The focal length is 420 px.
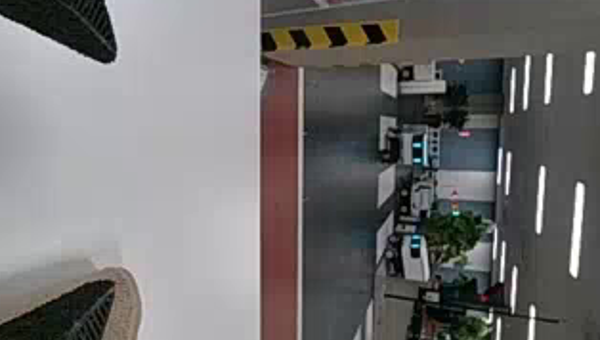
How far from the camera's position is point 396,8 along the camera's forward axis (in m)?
1.91

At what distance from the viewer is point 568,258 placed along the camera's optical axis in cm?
588.3

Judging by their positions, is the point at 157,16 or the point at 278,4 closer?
the point at 157,16

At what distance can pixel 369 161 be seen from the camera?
5821mm

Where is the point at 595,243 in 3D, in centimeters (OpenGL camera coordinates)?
(343.5, -85.9, -492.5)

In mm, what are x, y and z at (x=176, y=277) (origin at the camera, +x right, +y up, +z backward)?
(-124, -109, -411)

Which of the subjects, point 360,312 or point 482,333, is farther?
point 482,333

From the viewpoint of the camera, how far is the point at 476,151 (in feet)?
33.68

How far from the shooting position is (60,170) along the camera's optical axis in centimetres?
28.4

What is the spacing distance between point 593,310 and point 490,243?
4929mm

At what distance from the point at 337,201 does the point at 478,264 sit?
22.415 feet

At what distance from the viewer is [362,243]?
18.085 feet

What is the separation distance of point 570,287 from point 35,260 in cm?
682.2

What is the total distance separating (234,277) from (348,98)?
425.0 centimetres

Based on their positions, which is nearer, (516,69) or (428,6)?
(428,6)

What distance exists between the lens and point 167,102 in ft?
1.27

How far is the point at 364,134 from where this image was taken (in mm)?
5404

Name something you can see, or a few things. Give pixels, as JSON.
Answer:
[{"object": "towel", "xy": [128, 323]}]
